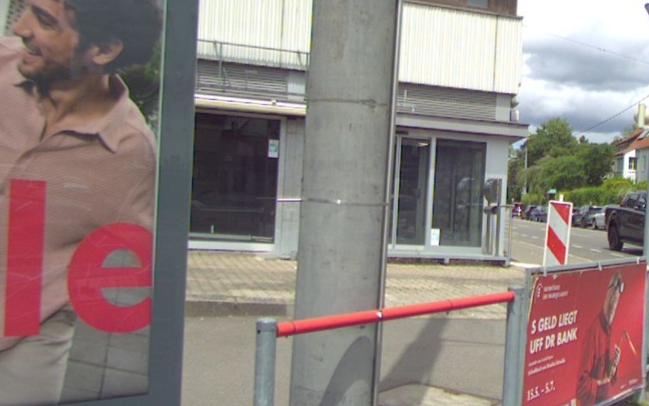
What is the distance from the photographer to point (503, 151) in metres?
15.1

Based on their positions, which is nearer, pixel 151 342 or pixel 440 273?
pixel 151 342

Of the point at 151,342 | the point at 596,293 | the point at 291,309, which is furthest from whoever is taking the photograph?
the point at 291,309

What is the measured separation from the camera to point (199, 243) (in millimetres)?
2892

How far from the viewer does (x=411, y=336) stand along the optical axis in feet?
24.9

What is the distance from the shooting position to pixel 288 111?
13.7 metres

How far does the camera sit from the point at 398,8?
3.60 meters

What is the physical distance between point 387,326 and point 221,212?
2420 centimetres

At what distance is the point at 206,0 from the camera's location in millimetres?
2869

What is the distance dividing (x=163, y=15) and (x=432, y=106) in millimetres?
12214

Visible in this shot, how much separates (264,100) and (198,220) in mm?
10809

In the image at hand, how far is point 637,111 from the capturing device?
10676 mm

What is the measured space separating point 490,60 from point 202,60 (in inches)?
498

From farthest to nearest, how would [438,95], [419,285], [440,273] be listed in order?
[438,95] > [440,273] > [419,285]

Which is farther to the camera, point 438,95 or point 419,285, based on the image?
point 438,95

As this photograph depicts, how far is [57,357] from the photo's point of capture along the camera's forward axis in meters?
6.44

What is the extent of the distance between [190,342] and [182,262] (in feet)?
14.2

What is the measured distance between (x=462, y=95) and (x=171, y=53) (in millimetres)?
12471

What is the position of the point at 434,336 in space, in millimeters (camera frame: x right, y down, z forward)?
(1055, 1217, 7602)

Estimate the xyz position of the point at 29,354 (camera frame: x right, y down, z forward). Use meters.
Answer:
(-2.24, 1.12, 6.52)

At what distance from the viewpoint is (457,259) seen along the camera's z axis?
1410 centimetres

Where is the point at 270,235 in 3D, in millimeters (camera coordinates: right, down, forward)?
(-880, 536, 14219)

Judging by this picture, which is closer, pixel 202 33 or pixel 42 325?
pixel 202 33
